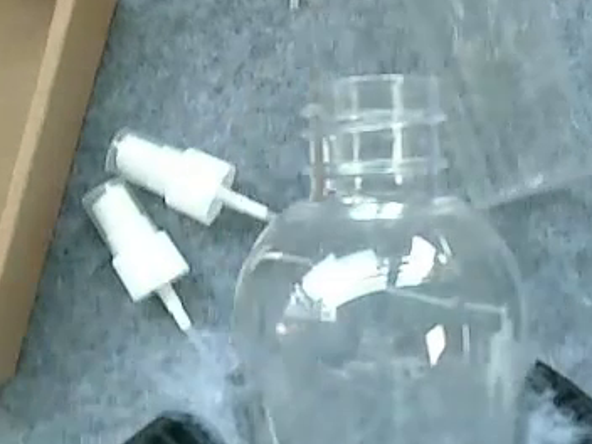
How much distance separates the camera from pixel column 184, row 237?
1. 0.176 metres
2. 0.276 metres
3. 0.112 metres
2
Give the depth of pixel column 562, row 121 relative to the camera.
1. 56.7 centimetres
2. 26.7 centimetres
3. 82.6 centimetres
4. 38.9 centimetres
2
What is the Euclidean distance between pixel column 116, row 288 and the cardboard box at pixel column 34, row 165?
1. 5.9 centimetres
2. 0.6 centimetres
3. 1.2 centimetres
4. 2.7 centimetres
1
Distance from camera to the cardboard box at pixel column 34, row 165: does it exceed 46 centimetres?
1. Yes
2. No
2
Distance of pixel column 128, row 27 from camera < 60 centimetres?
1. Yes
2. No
1
